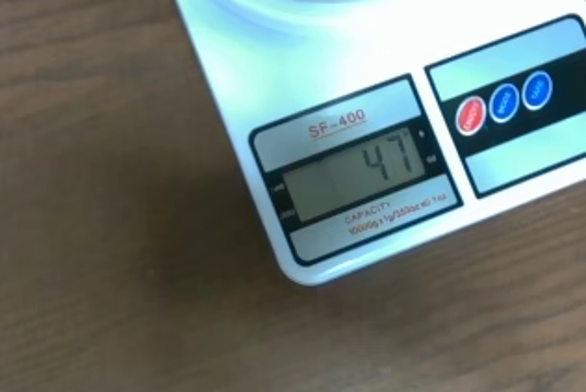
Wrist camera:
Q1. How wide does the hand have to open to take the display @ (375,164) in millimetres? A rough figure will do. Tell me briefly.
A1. Approximately 20 millimeters.

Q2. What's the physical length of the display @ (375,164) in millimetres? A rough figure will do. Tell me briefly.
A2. Best guess, 50 millimeters.

